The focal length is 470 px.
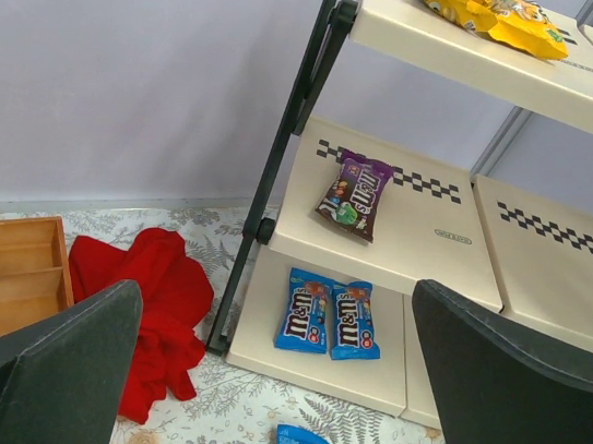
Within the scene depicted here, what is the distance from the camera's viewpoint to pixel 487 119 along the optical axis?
923mm

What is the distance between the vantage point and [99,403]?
11.2cm

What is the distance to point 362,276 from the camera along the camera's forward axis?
443 mm

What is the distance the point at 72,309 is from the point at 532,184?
97.0 centimetres

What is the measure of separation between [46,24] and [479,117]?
747 millimetres

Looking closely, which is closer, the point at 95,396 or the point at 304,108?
the point at 95,396

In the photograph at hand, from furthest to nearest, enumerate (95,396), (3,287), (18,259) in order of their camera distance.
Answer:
(18,259) → (3,287) → (95,396)

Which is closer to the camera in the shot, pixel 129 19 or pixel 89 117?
pixel 129 19

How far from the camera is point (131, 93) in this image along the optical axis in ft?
2.028

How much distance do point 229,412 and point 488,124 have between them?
28.90 inches

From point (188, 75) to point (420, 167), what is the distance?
331 millimetres

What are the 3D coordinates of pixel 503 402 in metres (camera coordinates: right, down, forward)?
(0.040, 0.035, 0.090)

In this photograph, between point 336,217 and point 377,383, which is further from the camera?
point 377,383

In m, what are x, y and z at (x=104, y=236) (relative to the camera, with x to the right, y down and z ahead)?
(-0.275, 0.020, 0.663)

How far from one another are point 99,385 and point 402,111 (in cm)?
79.6

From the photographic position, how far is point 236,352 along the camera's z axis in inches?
22.00

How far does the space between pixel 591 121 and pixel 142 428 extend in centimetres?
49.2

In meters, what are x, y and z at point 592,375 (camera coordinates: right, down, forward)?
(0.045, 0.023, 0.071)

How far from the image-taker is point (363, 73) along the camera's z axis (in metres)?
0.750

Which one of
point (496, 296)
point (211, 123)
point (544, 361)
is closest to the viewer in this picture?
point (544, 361)

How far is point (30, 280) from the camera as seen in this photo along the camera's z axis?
54.0cm

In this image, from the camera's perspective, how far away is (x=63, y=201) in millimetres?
690

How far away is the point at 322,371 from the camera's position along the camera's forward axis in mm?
576
